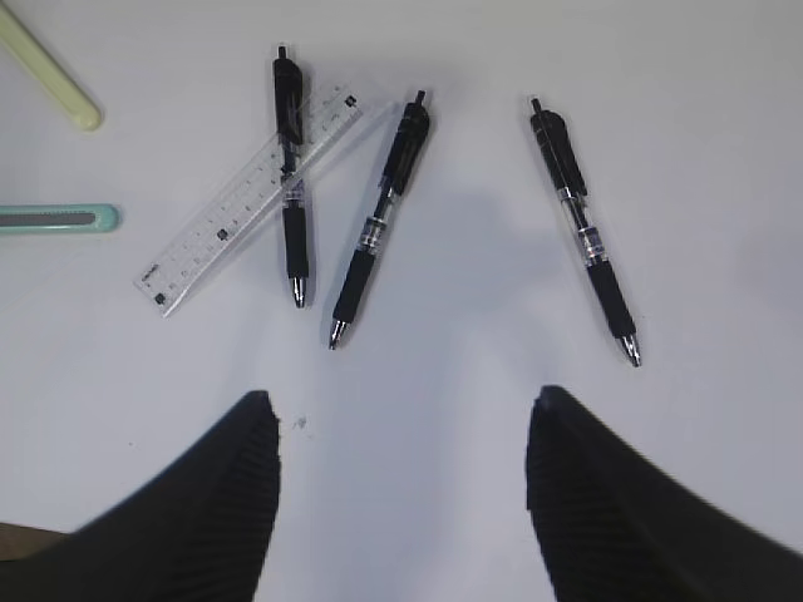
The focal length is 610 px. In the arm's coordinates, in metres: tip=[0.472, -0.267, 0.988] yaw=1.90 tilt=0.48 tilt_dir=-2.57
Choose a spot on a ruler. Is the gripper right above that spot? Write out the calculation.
Ruler: pixel (249, 197)
Going straight down, the gripper lands at: (438, 340)
Gap right in the picture ≈ -0.102 m
Gap up in the picture ≈ 0.078 m
Picture right, in the arm's axes = (cos(yaw), sin(yaw)) = (cos(1.90), sin(1.90)) = (-0.323, 0.946)
Picture up, in the arm's axes = (-sin(yaw), cos(yaw)) = (-0.946, -0.323)
Move = gap right × picture right + gap up × picture up = -0.102 × (-0.323, 0.946) + 0.078 × (-0.946, -0.323) = (-0.041, -0.122) m
Goal = tip + move = (0.472, -0.267) + (-0.041, -0.122) = (0.431, -0.389) m
Distance to move = √((-0.041)² + (-0.122)²) = 0.129 m
Lined up (within 0.02 m)? 0.129 ≥ 0.02, so no
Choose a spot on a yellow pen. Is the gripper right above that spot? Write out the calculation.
Yellow pen: pixel (15, 36)
Going straight down, the gripper lands at: (438, 340)
Gap right in the picture ≈ -0.246 m
Gap up in the picture ≈ 0.177 m
Picture right, in the arm's axes = (cos(yaw), sin(yaw)) = (cos(1.90), sin(1.90)) = (-0.323, 0.946)
Picture up, in the arm's axes = (-sin(yaw), cos(yaw)) = (-0.946, -0.323)
Move = gap right × picture right + gap up × picture up = -0.246 × (-0.323, 0.946) + 0.177 × (-0.946, -0.323) = (-0.088, -0.290) m
Goal = tip + move = (0.472, -0.267) + (-0.088, -0.290) = (0.384, -0.557) m
Distance to move = √((-0.088)² + (-0.290)²) = 0.303 m
Lined up (within 0.02 m)? 0.303 ≥ 0.02, so no
